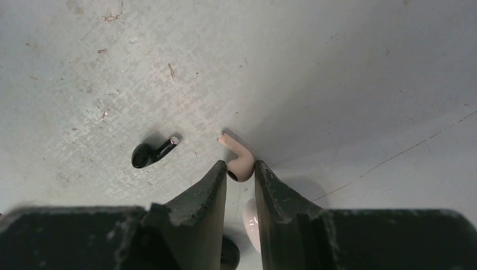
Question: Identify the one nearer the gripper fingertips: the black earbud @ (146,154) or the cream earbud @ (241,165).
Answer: the cream earbud

